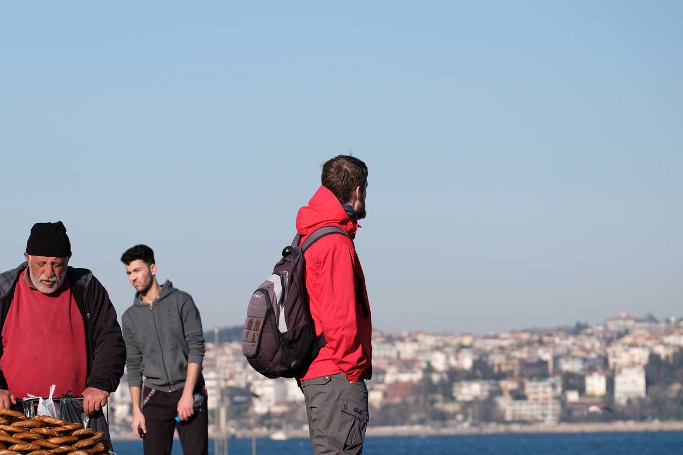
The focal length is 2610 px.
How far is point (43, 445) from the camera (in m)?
11.635
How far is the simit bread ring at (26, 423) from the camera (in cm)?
1178.2
